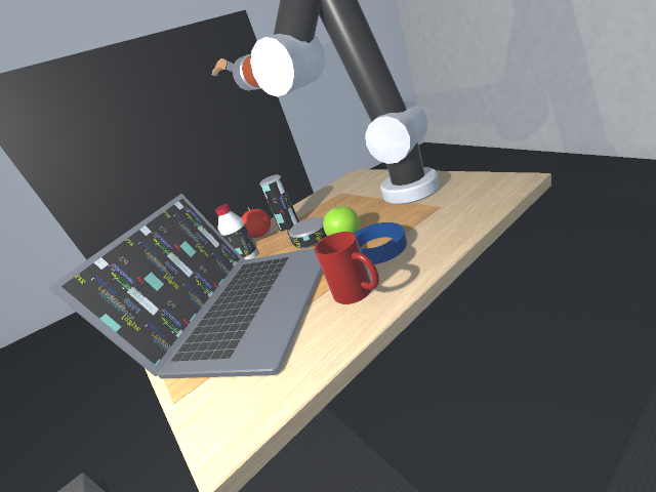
Does the mug @ (345, 268) or the can @ (279, 202) sit farther from the camera?
can
The box @ (274, 243) is how far from the mug @ (345, 268)? Measure in cm. Roughly is fine. Number only.
31
Give me the range from the camera to the box @ (274, 243). Measure in cm. Roughly is fine. Number only.
79
distance from camera to point (84, 316)? Measure in cm. Roughly is fine. Number only.
49
Point (559, 383): how much farther than point (88, 297)? Measure in cm. Roughly is fine. Number only.
74
Now find how far point (88, 297) is from the can @ (279, 202). Measure in cm. Roughly is fine. Number only.
43
What's the camera's distance to point (210, 210)? Measure in cm. Roughly is fine. Number only.
120
what is distance of point (249, 212) to the camera
Measure in cm. Roughly is fine. Number only.
87
